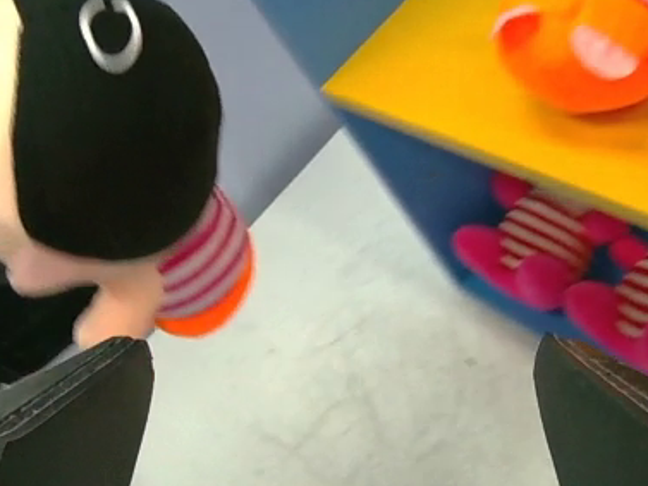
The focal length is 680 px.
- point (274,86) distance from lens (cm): 86.8
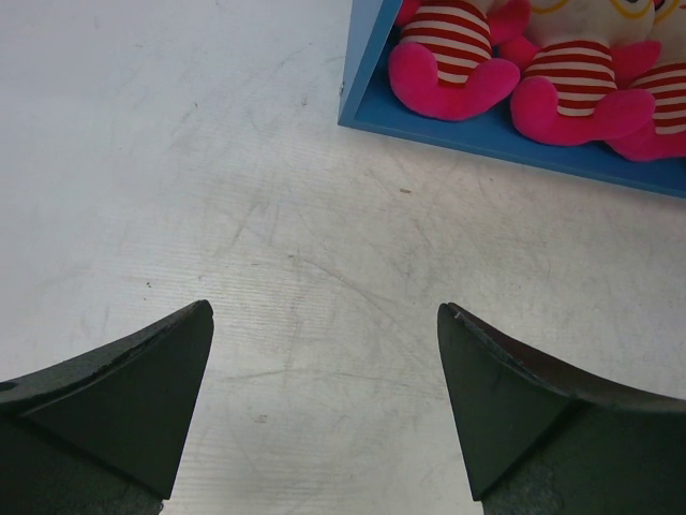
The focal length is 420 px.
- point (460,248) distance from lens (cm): 38.8
